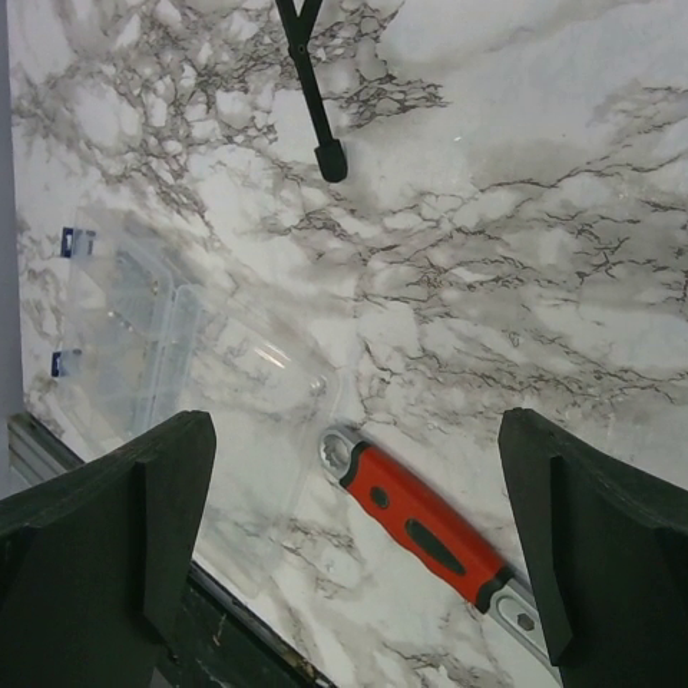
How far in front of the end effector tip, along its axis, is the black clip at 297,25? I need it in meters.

Approximately 0.216 meters

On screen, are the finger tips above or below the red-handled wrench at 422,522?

Above

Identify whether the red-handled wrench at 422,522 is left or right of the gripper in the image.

Right

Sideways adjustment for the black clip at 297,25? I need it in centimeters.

Left: 3.2 centimeters

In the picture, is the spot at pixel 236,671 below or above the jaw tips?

Below

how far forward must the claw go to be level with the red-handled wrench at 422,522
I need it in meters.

Approximately 0.039 meters

